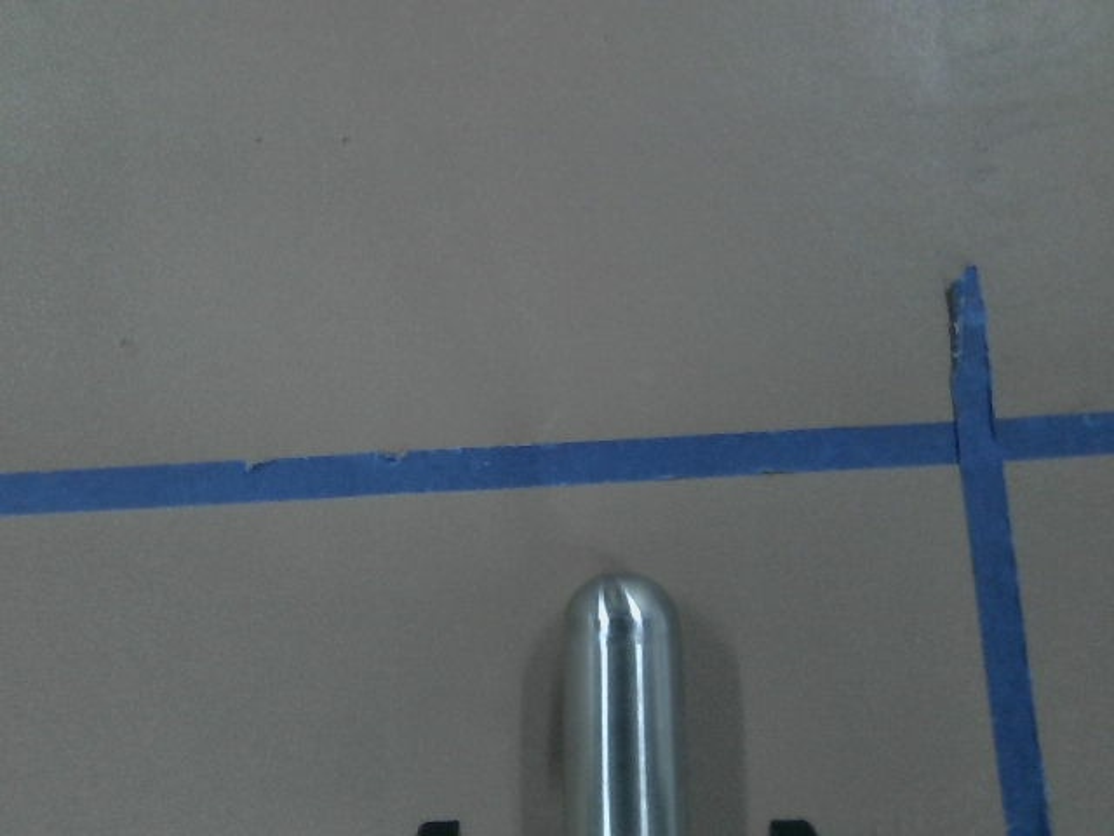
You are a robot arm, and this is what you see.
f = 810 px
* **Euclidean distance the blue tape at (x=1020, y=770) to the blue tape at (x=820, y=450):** 82 millimetres
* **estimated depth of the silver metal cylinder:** 173 millimetres
